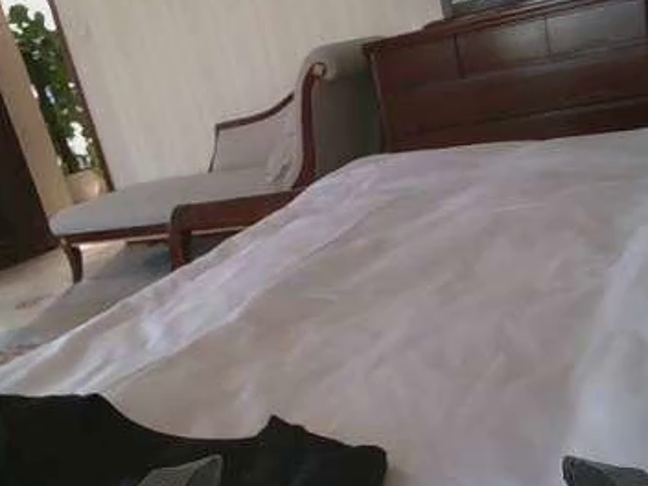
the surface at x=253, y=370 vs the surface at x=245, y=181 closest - the surface at x=253, y=370
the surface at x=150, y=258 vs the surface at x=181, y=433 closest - the surface at x=181, y=433
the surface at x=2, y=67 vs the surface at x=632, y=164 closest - the surface at x=632, y=164
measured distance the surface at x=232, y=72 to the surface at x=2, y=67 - 2.0 metres
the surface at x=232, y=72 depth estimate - 4.0 metres
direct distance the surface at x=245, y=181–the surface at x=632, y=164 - 2.6 metres
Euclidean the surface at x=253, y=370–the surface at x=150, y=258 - 3.6 metres
